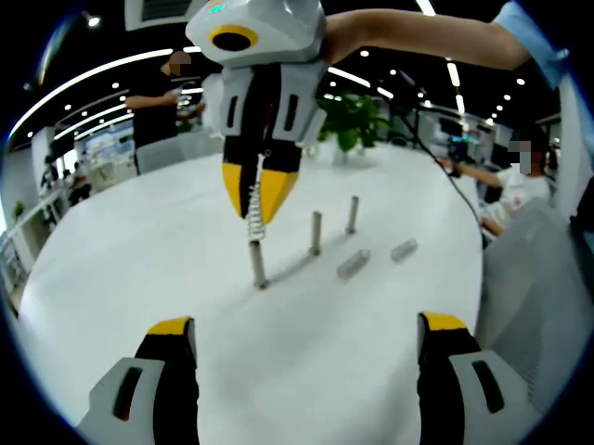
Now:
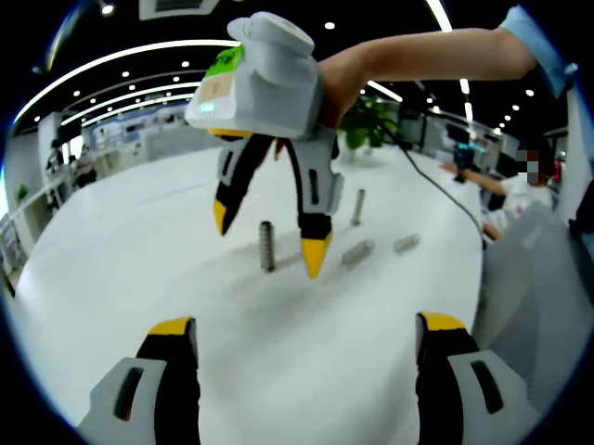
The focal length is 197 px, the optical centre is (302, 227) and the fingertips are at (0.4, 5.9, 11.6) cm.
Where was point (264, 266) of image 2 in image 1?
[257, 284]
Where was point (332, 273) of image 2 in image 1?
[328, 286]
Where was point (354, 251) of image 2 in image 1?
[349, 262]
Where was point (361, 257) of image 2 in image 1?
[357, 268]
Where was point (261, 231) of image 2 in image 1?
[250, 249]
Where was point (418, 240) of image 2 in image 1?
[415, 245]
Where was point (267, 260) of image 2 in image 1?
[258, 276]
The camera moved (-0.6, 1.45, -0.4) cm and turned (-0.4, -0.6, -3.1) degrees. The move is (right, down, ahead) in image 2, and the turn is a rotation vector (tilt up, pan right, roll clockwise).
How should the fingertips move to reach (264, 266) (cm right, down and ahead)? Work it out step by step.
In image 1: (257, 284)
Lens distortion: too large to triangulate
Depth by eye: about 20.9 cm
Right of the camera: about -4.1 cm
Down from the camera: about 4.3 cm
From the fingertips = (right, down, depth) - fingertips = (-4.1, 4.3, 20.9) - (0.4, 5.9, 11.6) = (-4.5, -1.6, 9.3) cm
Between the fingers? no
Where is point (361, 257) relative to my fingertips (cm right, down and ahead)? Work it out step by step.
In image 1: (357, 268)
Lens distortion: small
With the camera's turn undone = (357, 268) rotated by (0.4, 0.6, 3.1) degrees = (357, 270)
Shift in y = 270 - 257 = 13 px
Pixels from centre = 270 - 227 = 43 px
Depth = (focal length * move down - pixels from centre * move ahead) / shift = (197 * 1.45 - 43 * (-0.4)) / 13 = (285.65 - (-17.2)) / 13 = 302.85 / 13 = 23.3 cm
Right of the camera: about 7.2 cm
Down from the camera: about 3.7 cm
From the fingertips = (right, down, depth) - fingertips = (7.2, 3.7, 23.3) - (0.4, 5.9, 11.6) = (6.8, -2.2, 11.7) cm
Between the fingers? no
